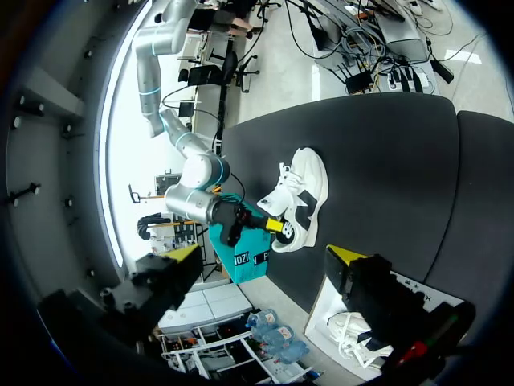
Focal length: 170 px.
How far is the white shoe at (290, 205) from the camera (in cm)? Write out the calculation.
True size ≈ 28.5 cm
Opposite edges: (278, 252), (306, 148)
Size in pixels = √((306 − 278)² + (252 − 148)²) = 108 px
Distance = focal length × true size ÷ size in pixels = 170 × 28.5 ÷ 108 = 44.9 cm
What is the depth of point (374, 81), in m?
0.69
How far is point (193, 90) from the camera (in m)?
2.70
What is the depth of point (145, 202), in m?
2.25
